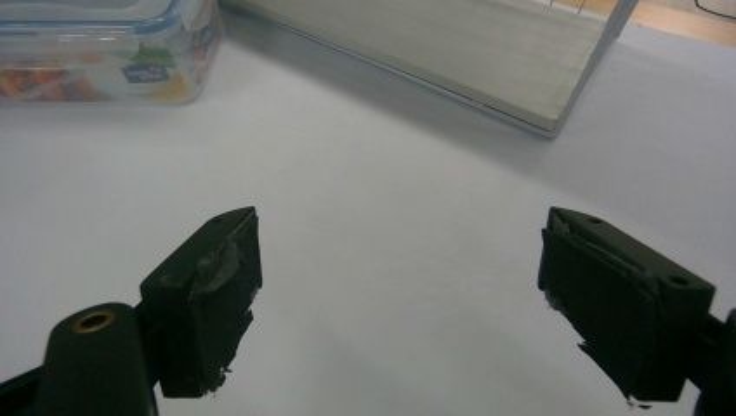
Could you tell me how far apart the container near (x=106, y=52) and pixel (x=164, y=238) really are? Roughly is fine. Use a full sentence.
The estimated distance from pixel (x=164, y=238) to the container near (x=106, y=52) is 134 mm.
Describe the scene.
Two worn black gripper fingers are held apart over a plain white surface, with nothing between them. A see-through box with a blue-edged lid and colourful contents sits at the top left, and a grey, flat-based object with a raised side is at the top. A tan surface and a bit of dark cable show in the top right corner.
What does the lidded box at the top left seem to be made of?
Clear plastic.
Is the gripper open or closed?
It's open.
